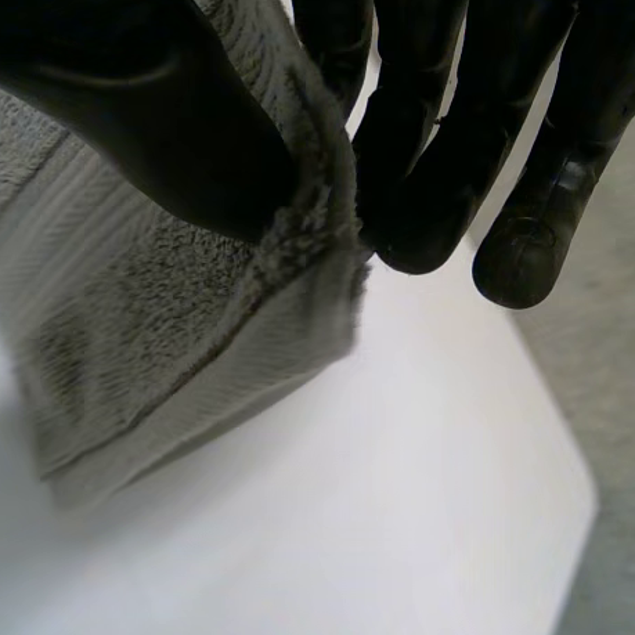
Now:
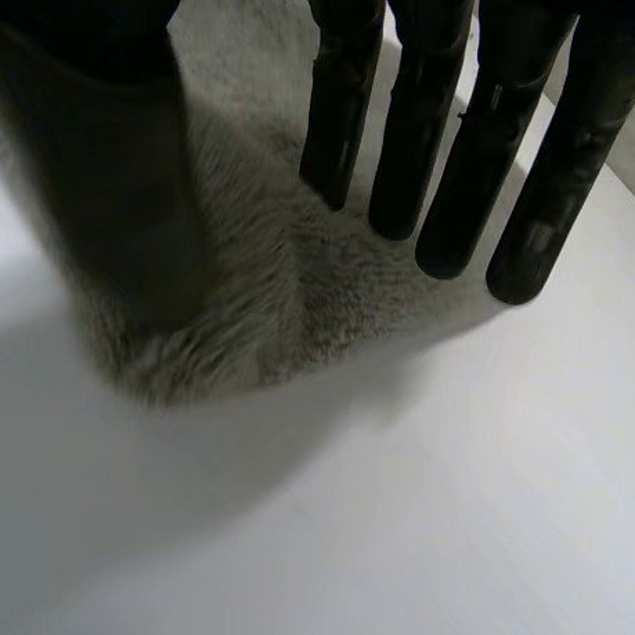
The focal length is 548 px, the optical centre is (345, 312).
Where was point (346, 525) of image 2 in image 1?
out of view
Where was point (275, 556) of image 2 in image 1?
out of view
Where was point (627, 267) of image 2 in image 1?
[397, 289]
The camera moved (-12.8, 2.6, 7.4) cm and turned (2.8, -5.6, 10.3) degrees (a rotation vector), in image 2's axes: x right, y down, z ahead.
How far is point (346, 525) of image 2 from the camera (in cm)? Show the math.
Match in image 1: out of view, so can't triangulate
Depth by eye: about 15.2 cm
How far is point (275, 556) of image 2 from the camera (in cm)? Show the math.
Match in image 1: out of view, so can't triangulate
Depth by eye: about 13.8 cm
